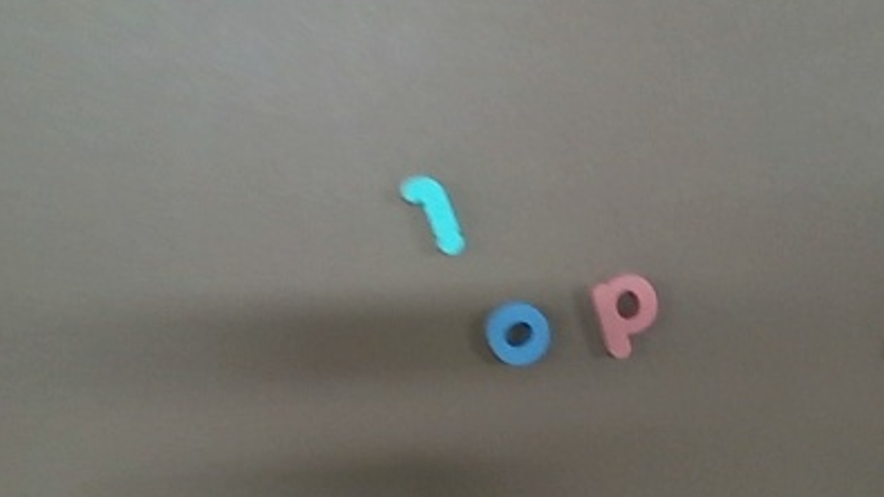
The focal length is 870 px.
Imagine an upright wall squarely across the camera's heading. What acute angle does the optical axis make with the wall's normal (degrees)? Approx. 81°
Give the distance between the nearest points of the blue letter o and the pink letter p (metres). Approx. 0.020 m
